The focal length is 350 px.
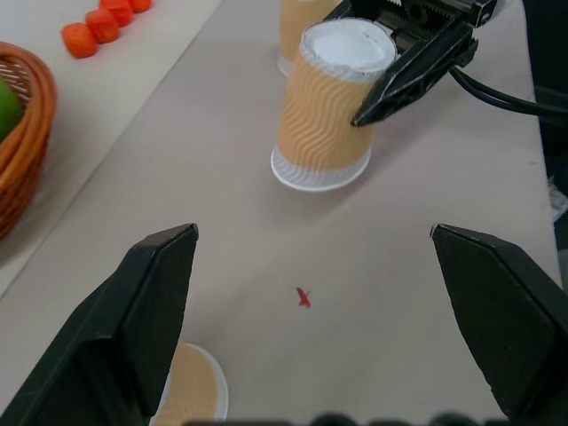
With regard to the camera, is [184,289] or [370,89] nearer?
[184,289]

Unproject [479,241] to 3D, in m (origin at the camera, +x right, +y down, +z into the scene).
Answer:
(0.045, 0.006, 0.079)

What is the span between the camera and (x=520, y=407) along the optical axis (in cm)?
6.5

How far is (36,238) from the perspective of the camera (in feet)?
0.947

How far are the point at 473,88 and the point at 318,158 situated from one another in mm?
205

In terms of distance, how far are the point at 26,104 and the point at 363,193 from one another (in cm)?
32.2

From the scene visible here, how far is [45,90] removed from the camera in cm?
29.9

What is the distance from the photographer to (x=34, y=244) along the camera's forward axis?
0.936 ft

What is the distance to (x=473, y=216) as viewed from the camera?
0.902 feet

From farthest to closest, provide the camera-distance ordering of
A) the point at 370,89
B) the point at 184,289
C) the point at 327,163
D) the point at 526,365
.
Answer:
the point at 327,163 > the point at 370,89 > the point at 184,289 > the point at 526,365

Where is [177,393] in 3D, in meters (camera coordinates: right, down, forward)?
(-0.050, 0.085, 0.165)

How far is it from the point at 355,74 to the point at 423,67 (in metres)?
0.042

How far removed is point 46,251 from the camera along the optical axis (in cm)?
28.1

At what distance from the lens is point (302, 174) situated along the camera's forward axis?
0.895ft

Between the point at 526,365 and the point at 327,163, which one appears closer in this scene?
the point at 526,365

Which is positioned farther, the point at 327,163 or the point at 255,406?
the point at 327,163

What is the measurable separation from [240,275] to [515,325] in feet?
0.683

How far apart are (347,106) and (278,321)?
14.7 centimetres

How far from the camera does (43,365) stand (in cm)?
5.6

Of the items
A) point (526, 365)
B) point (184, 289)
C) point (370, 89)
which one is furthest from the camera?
point (370, 89)

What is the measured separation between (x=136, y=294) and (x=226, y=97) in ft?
1.143

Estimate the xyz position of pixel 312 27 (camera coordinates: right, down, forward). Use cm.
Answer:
(1.9, -11.8, 22.0)

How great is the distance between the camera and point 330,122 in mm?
227
